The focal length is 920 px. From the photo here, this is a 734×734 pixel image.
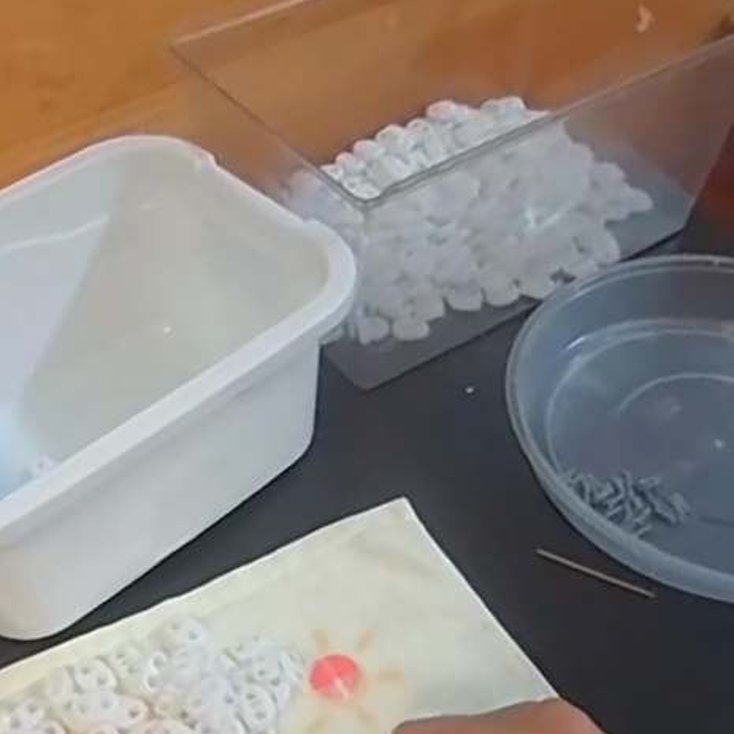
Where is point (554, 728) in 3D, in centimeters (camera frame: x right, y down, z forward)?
(6.2, 12.0, 29.9)

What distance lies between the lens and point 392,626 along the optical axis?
43.8 cm

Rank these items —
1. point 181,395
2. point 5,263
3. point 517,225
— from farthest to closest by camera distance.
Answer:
point 517,225
point 5,263
point 181,395

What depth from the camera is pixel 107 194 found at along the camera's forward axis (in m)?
0.525

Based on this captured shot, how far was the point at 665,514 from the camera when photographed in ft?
1.621

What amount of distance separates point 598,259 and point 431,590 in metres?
0.286

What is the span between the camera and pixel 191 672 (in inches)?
16.05

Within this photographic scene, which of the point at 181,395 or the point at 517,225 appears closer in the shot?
the point at 181,395

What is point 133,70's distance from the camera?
57.3cm

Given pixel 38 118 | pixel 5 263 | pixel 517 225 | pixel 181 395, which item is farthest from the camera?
pixel 517 225

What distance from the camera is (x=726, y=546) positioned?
1.587 feet

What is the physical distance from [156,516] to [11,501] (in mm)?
127

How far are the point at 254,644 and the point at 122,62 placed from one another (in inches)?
13.88

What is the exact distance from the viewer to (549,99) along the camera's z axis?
30.47 inches

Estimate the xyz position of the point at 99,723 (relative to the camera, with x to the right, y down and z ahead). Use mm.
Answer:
(-121, 161, 390)

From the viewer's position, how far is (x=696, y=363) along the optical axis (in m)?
0.594

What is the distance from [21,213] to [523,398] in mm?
288

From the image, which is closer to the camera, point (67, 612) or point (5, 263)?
point (67, 612)

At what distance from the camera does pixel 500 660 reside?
0.426 m

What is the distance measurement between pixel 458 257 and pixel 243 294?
172 mm

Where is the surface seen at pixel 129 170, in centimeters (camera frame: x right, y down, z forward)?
(-13.2, -10.6, 52.1)

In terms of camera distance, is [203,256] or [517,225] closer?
[203,256]

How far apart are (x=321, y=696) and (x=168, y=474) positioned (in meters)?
0.145
